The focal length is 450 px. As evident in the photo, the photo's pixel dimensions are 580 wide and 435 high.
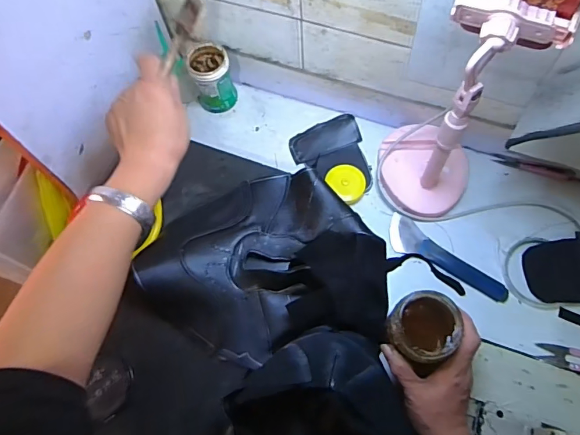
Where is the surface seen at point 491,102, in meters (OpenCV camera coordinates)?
(0.233, -0.133, 0.502)

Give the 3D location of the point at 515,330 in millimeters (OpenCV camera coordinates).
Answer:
(249, 124, 480)

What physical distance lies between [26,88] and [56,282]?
20.5cm

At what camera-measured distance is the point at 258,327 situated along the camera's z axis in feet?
1.580

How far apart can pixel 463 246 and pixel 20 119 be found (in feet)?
1.585

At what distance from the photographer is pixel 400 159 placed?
1.797 feet

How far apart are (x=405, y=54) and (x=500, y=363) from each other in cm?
35.5

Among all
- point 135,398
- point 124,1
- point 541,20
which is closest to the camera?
point 541,20

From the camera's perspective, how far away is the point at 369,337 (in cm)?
47.8

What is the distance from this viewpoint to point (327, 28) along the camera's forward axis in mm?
515

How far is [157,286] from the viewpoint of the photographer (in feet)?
1.566

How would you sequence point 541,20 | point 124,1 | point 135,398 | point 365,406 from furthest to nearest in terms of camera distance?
point 124,1 → point 135,398 → point 365,406 → point 541,20

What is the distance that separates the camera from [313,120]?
609mm

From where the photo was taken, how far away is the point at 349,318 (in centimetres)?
47.9

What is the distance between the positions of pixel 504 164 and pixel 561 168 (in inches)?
2.69

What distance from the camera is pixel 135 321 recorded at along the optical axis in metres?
0.486

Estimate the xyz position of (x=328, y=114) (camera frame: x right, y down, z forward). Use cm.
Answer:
(5.4, -14.2, 61.3)

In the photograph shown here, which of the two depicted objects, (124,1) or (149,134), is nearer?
(149,134)

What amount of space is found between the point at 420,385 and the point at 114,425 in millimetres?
306

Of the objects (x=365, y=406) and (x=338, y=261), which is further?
(x=338, y=261)

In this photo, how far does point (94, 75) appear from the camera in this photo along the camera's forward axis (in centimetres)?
51.2

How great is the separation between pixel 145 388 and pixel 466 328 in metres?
0.326
